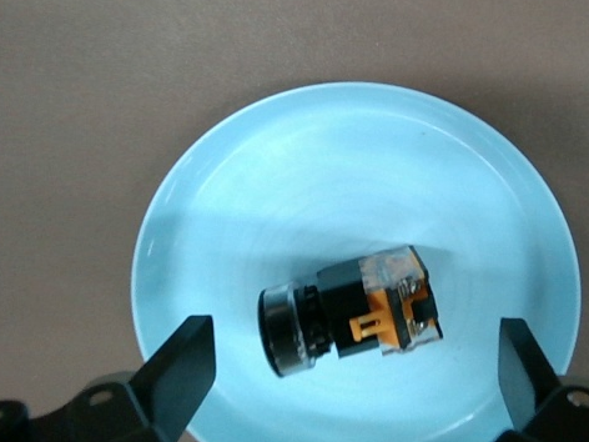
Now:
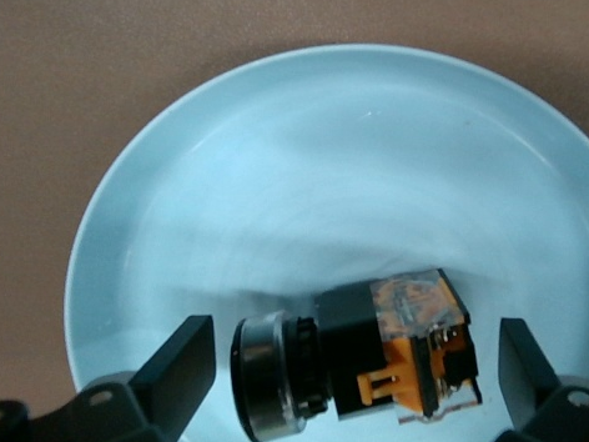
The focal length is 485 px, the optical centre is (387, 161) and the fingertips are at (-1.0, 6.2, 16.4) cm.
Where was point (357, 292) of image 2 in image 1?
[348, 265]
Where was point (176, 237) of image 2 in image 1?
[211, 231]
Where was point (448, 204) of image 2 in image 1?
[414, 196]
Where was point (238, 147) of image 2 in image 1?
[254, 162]
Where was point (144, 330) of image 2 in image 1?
[189, 294]
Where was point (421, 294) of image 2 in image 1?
[395, 262]
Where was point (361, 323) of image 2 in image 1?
[351, 284]
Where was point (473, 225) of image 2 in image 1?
[434, 211]
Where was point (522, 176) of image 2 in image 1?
[468, 172]
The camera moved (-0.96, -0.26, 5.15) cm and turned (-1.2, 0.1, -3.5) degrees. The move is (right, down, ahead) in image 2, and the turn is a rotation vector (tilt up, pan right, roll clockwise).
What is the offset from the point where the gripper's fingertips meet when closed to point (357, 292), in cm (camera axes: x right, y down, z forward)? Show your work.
Same point in image 1: (348, 265)
Lens distortion: small
With the camera's turn undone = (348, 265) rotated by (1.2, -0.1, 3.5) degrees = (341, 252)
Disparity in y = 252 - 292 = -40 px
Pixels from centre = 252 - 161 = 91 px
Depth = (focal length * move down - pixels from centre * move ahead) / disparity = (485 * (-0.26) - 91 * 5.15) / (-40) = (-126.1 - 468.65) / (-40) = -594.75 / (-40) = 14.9 cm
Right of the camera = (x - centre x) * depth / focal length = (357 - 387) * 14.9 / 485 = -0.9 cm
Down from the camera = (y - centre y) * depth / focal length = (292 - 161) * 14.9 / 485 = 4.0 cm
From the fingertips = (right, down, depth) - fingertips = (-0.9, 4.0, 14.9) - (-1.0, 6.2, 16.4) = (0.1, -2.2, -1.5) cm
If I closed now, would that point be between the fingertips? no
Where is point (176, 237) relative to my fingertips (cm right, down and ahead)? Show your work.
Same point in image 1: (211, 231)
Lens distortion: small
With the camera's turn undone = (211, 231) rotated by (1.2, -0.1, 3.5) degrees = (207, 210)
Disparity in x = 207 - 176 = 31 px
Pixels from centre = 207 - 387 = -180 px
Depth = (focal length * move right - pixels from centre * move ahead) / disparity = (485 * (-0.96) - (-180) * 5.15) / 31 = (-465.6 - (-927)) / 31 = 461.4 / 31 = 14.9 cm
Right of the camera = (x - centre x) * depth / focal length = (176 - 387) * 14.9 / 485 = -6.5 cm
Down from the camera = (y - centre y) * depth / focal length = (237 - 161) * 14.9 / 485 = 2.3 cm
From the fingertips = (right, down, depth) - fingertips = (-6.5, 2.3, 14.9) - (-1.0, 6.2, 16.4) = (-5.5, -3.9, -1.5) cm
If I closed now, would that point be between the fingertips? no
